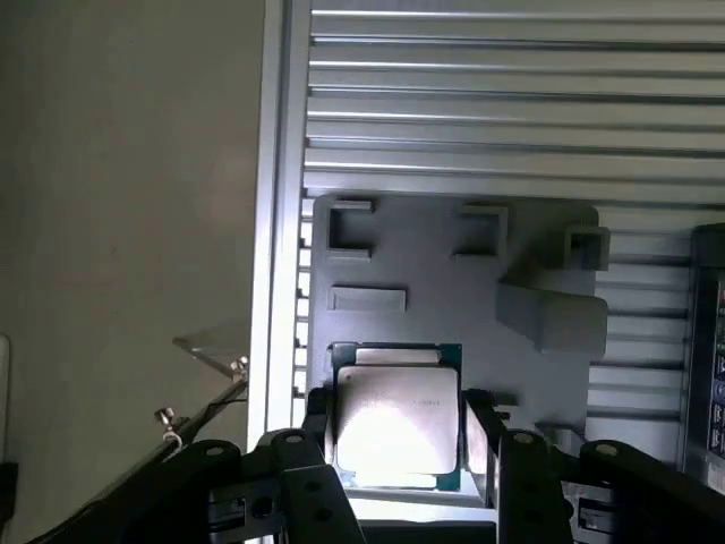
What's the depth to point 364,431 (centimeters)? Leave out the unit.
14.1

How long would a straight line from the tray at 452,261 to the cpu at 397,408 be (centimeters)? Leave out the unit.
21.1

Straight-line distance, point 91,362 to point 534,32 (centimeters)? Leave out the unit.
134.3

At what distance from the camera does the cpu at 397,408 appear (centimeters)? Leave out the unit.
14.1

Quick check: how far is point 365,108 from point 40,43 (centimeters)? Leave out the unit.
138.7

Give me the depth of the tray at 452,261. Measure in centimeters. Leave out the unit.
33.7

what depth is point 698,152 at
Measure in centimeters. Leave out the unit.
33.2

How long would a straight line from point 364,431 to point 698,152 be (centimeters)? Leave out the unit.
34.7

